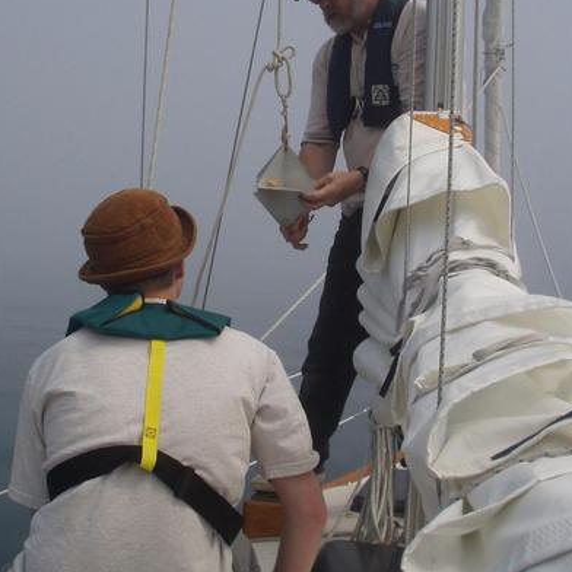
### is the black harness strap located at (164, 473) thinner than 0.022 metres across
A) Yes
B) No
B

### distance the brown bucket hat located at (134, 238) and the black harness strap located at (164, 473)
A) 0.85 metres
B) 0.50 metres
B

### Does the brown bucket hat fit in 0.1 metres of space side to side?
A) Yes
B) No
B

